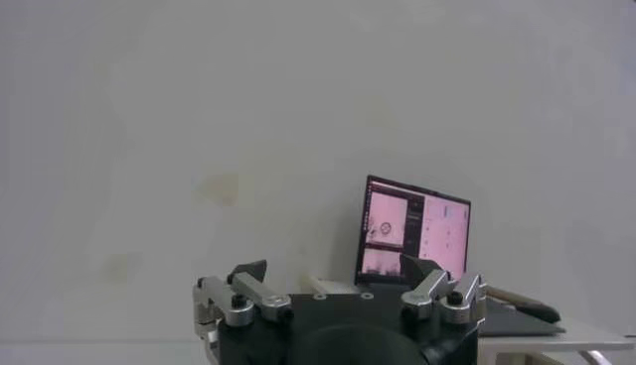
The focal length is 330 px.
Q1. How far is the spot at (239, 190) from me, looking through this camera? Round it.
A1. Roughly 0.71 m.

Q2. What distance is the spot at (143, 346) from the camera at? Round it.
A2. Roughly 0.62 m.

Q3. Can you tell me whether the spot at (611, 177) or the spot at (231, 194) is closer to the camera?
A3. The spot at (231, 194).

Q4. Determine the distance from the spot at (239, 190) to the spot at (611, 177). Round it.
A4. Roughly 1.37 m.

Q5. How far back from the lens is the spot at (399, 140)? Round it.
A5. Roughly 0.87 m.

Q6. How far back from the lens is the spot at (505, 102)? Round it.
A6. Roughly 1.02 m.

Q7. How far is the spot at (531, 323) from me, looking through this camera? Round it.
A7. Roughly 0.65 m.

